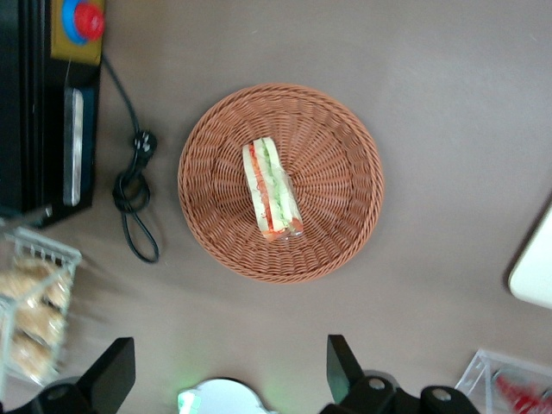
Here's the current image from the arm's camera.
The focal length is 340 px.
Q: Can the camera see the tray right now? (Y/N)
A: Y
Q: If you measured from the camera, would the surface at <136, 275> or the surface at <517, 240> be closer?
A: the surface at <517, 240>
